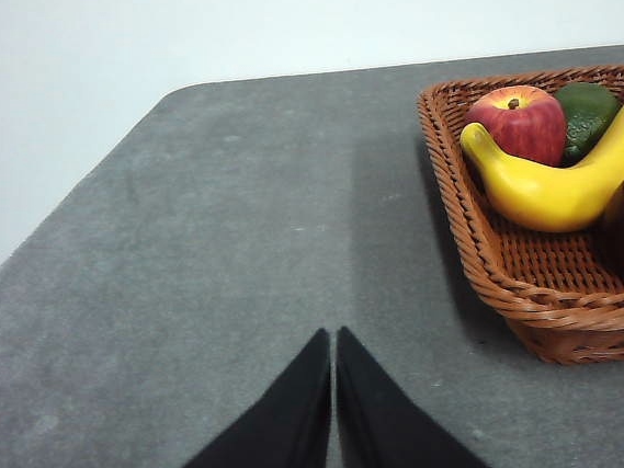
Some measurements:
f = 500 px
Give an estimate of the distance between the yellow banana @ (567, 179) and the green fruit @ (588, 113). Estimated: 9.3 centimetres.
What is the depth value of the spot at pixel (375, 330)? Around 28.3 centimetres.
Order the yellow banana @ (567, 179) and the green fruit @ (588, 113) by distance to the camera: which is closest? That would be the yellow banana.
Work out how far the basket @ (501, 277) is from the camera's viewpoint. Its depth is about 21.2 centimetres.
